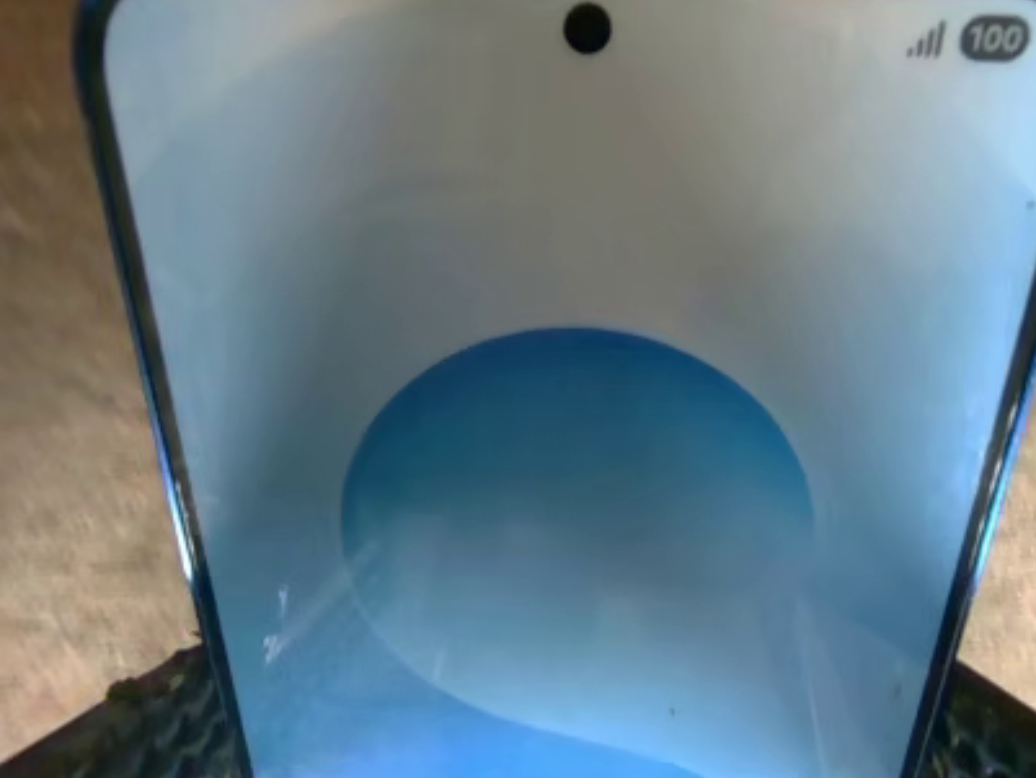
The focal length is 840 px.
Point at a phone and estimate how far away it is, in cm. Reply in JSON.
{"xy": [595, 218], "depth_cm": 6.5}
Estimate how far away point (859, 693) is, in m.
0.084
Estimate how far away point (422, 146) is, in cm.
6.3
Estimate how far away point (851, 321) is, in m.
0.067
